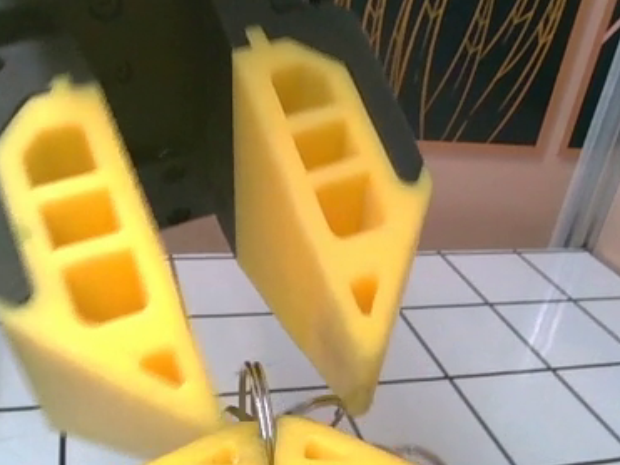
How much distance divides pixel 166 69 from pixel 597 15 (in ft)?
2.41

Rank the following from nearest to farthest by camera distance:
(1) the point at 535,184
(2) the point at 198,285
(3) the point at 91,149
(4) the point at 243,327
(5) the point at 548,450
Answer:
(3) the point at 91,149
(5) the point at 548,450
(4) the point at 243,327
(2) the point at 198,285
(1) the point at 535,184

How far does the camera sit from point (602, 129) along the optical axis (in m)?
0.81

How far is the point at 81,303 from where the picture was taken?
0.323 feet

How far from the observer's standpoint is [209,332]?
21.67 inches

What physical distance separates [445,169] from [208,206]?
2.099 feet

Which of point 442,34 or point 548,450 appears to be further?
point 442,34

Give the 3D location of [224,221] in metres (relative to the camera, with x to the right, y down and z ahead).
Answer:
(-0.021, -0.003, 0.162)

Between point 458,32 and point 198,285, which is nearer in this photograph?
point 198,285

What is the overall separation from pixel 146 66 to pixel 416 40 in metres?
0.60

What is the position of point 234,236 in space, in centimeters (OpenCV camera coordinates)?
(-1.8, 0.1, 15.6)

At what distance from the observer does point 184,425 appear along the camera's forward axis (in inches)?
3.59

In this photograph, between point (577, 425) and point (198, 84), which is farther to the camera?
point (577, 425)

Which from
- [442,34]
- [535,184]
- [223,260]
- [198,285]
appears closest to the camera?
[198,285]

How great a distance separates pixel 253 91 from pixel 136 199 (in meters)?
0.03

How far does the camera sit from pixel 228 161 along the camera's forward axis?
141 mm

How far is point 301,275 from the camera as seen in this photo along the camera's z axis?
114 mm

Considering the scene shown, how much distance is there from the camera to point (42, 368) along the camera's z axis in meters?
0.09

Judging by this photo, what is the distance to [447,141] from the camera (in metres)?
0.76

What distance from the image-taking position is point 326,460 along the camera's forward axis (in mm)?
80

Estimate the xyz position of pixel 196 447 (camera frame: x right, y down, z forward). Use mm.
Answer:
(-14, 26, 81)

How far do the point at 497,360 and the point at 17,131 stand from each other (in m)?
0.54
